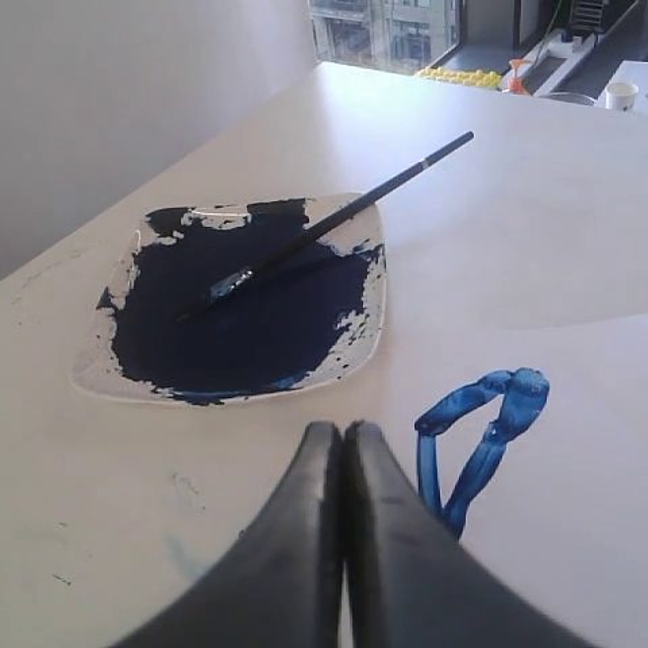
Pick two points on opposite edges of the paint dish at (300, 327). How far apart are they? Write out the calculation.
Actual span ≈ 23.0 cm
Edges: (95, 314), (383, 291)
Span in pixels = √((383 − 95)² + (314 − 291)²) = 289 px
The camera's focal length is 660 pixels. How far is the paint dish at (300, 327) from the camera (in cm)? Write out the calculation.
Depth = focal length × actual span / span in pixels = 660 × 23.0 / 289 = 52.5 cm
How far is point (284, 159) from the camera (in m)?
0.743
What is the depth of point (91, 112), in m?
0.701
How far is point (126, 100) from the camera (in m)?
0.731
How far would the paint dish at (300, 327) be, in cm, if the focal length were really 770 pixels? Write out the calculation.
Depth = focal length × actual span / span in pixels = 770 × 23.0 / 289 = 61.3 cm
